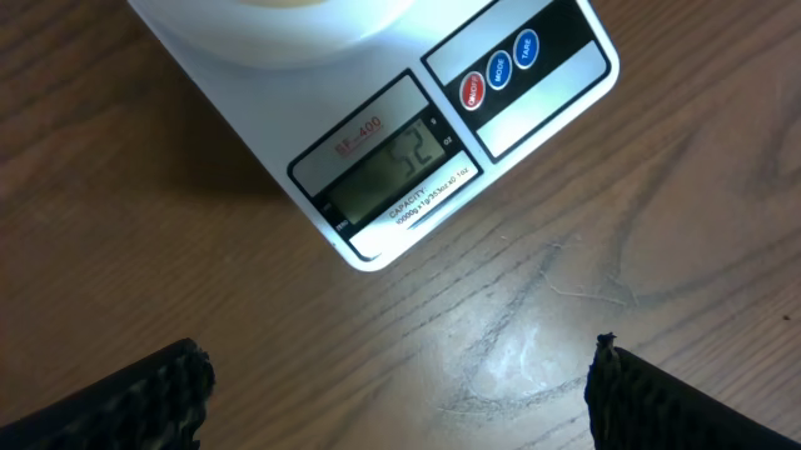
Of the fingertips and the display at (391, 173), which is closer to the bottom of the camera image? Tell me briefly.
The fingertips are closer to the bottom edge than the display at (391, 173).
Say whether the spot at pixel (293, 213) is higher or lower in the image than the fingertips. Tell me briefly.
The spot at pixel (293, 213) is higher in the image.
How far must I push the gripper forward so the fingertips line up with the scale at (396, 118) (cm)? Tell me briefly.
Depth-wise, along the approach, the scale at (396, 118) lies in front of the fingers by 10.5cm.
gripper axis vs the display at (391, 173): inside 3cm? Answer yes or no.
yes
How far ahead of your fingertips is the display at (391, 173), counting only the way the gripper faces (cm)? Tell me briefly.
The axial distance from the jaws to the display at (391, 173) is 10.0cm.
